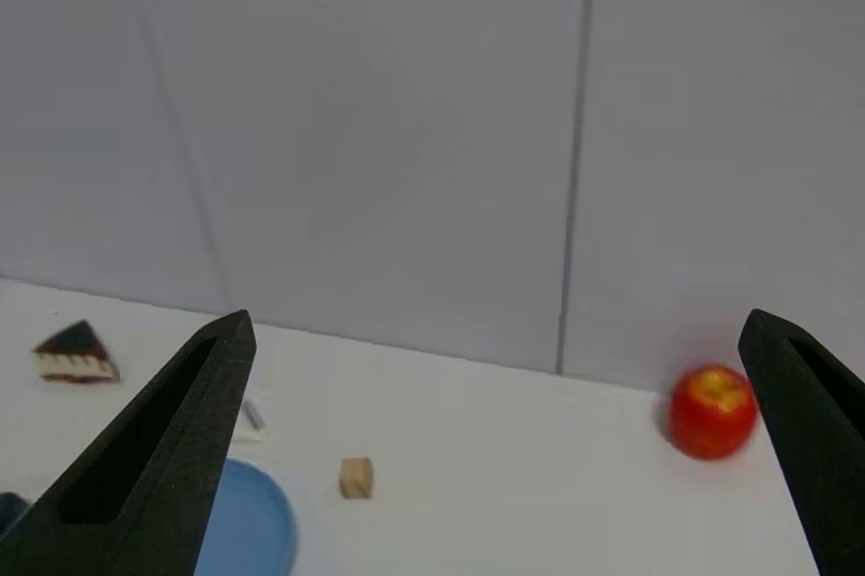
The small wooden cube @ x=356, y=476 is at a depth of 54.8 centimetres.
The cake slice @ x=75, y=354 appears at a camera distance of 68.2 centimetres.
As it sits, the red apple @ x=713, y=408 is 6.6 centimetres tall.
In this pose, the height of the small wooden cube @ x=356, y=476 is 2.7 centimetres.
